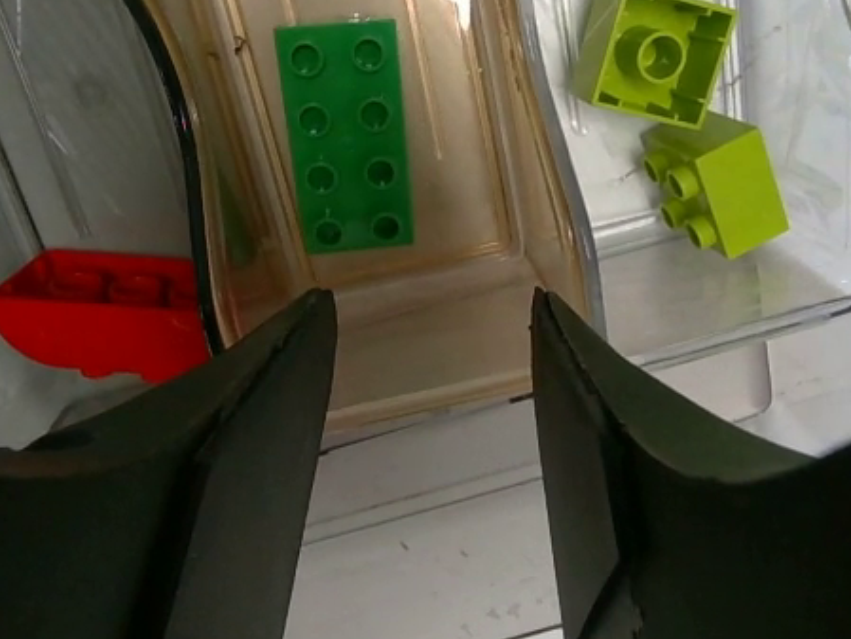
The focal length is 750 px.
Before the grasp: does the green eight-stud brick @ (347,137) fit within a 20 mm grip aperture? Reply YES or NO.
NO
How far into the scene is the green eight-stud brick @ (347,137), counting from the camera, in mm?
201 mm
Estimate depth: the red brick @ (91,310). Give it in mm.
186 mm
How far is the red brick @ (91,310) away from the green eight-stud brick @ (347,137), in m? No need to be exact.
0.08 m
